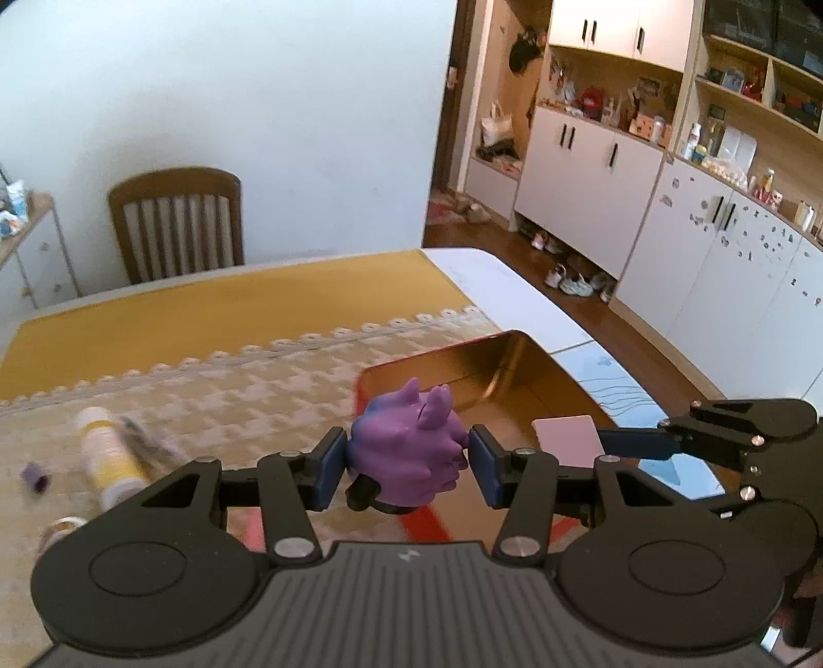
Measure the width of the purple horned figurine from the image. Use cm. 4.0cm
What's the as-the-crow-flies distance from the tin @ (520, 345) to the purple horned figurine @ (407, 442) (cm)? 27.2cm
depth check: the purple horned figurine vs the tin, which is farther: the tin
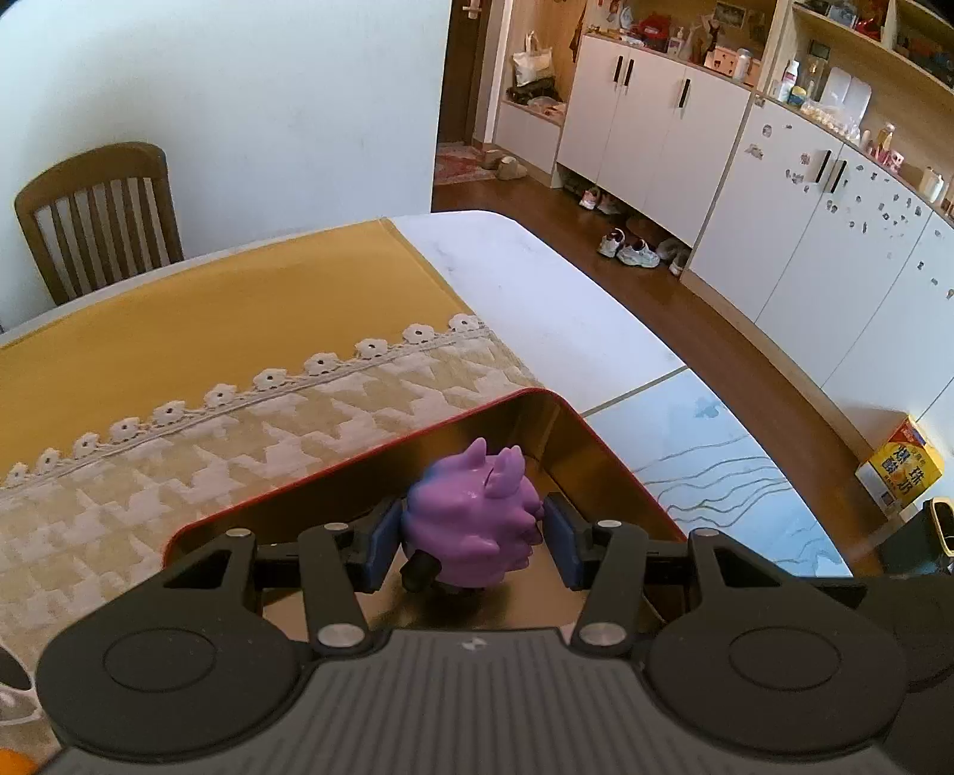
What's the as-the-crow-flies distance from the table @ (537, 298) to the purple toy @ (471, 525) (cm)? 25.9cm
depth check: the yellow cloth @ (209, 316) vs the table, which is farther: the table
